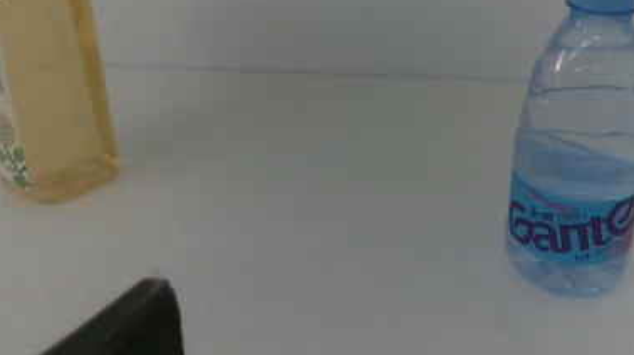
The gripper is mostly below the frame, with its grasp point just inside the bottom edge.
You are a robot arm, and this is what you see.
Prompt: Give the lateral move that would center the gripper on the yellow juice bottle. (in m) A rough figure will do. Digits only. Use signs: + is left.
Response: 0.19

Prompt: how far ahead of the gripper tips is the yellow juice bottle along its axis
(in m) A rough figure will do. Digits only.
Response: 0.30

